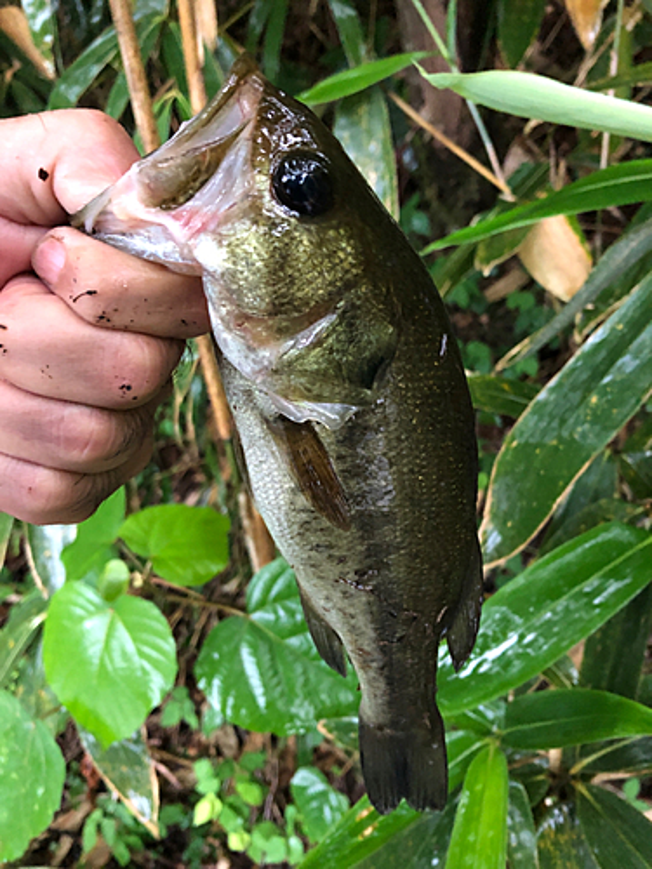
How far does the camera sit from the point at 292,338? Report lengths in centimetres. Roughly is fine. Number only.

18

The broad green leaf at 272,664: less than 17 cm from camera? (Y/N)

N

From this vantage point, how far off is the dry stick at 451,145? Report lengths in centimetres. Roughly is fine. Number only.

37

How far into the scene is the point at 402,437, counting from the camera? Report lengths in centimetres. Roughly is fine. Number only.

18

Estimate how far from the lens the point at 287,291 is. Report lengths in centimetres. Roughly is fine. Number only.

17

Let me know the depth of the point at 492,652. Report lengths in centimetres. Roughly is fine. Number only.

23

